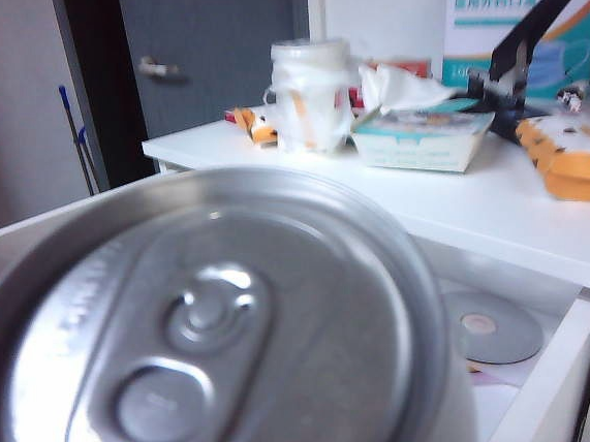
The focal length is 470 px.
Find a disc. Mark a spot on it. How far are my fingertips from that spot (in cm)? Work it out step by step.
Where the fingertips would meet: pixel (262, 393), depth ≈ 9.6 cm
Disc: pixel (492, 328), depth ≈ 47.4 cm
Ahead = object depth - fingertip depth = 47.4 - 9.6 = 37.8 cm
Right of the fingertips ≈ 19.5 cm
Down from the fingertips ≈ 8.2 cm
Total distance = √(ahead² + right² + down²) = √(37.8² + 19.5² + 8.2²) = 43.3 cm
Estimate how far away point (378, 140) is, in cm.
48.0
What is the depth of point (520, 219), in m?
0.374
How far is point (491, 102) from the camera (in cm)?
63.6
